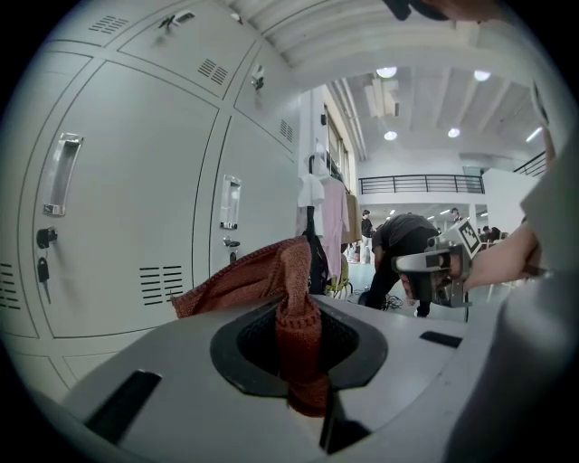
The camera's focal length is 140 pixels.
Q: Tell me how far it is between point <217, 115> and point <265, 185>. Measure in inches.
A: ~7.9 inches.
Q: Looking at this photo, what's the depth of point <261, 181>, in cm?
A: ~33.6 centimeters.
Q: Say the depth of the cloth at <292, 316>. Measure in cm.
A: ~7.3 centimeters.
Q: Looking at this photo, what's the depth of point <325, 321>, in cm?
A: ~7.5 centimeters.
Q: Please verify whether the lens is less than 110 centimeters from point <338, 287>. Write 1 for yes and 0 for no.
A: 0
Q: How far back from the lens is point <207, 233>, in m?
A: ~0.226 meters.
